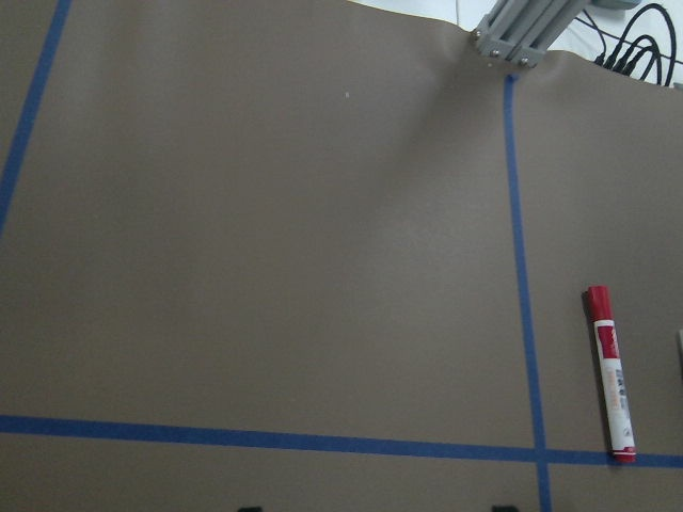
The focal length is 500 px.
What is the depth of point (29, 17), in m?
0.368
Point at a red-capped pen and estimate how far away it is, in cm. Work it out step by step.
Location: (599, 293)
Edges: (597, 286), (626, 462)
Size in the image = sqrt((626 - 597)**2 + (462 - 286)**2) = 178 px
True size ~ 14.4 cm
Distance = focal length * true size / size in the image = 500 * 14.4 / 178 = 40.4 cm
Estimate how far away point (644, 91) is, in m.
0.521
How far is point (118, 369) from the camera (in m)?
0.325
